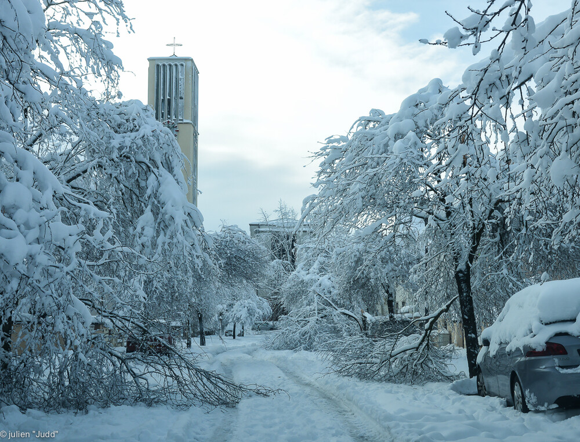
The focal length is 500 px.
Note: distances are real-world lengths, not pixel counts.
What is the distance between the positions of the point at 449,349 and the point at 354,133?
5932mm

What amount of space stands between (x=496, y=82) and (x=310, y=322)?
71.3ft

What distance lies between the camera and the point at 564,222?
512cm

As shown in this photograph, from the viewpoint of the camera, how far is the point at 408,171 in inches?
415

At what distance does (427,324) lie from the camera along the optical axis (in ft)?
37.3

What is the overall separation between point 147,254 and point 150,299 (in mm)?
4268

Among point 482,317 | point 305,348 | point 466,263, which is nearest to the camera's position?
point 466,263

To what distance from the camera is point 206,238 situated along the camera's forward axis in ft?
35.9

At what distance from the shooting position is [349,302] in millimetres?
25734

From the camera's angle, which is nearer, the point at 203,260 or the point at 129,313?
the point at 129,313

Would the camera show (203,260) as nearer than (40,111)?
No

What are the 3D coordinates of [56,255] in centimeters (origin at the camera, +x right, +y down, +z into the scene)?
(-278, 41, 594)

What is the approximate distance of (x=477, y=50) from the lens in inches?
171

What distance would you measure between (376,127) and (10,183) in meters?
9.23

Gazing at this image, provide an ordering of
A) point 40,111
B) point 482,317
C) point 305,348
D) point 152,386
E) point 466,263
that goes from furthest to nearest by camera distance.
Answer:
1. point 305,348
2. point 482,317
3. point 466,263
4. point 152,386
5. point 40,111

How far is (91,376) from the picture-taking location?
690cm

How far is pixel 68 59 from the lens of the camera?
901 cm

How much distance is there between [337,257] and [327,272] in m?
12.2

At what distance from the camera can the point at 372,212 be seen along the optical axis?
11359mm

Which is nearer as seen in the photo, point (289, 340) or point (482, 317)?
point (482, 317)

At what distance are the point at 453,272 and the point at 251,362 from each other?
10674 millimetres

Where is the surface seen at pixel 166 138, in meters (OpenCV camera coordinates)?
(-2.67, -1.77, 10.75)

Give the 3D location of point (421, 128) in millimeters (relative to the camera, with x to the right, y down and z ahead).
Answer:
(2917, -2045, 11023)
